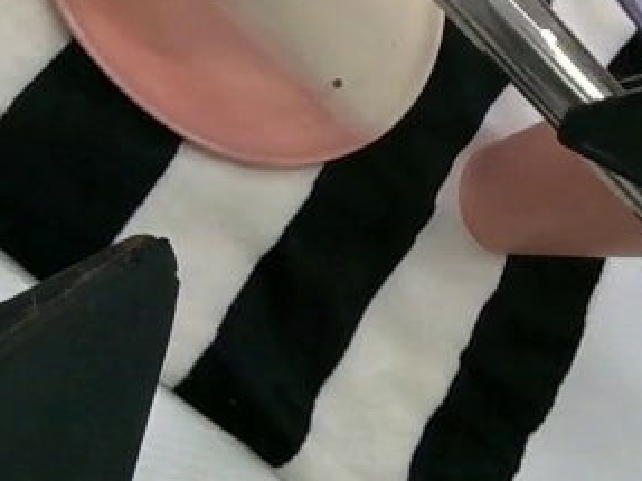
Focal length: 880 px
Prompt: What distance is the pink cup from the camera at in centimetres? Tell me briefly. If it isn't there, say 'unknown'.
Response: 40.6cm from the camera.

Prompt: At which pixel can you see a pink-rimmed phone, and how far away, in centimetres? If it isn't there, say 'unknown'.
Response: unknown

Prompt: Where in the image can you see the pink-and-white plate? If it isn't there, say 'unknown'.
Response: (220,45)

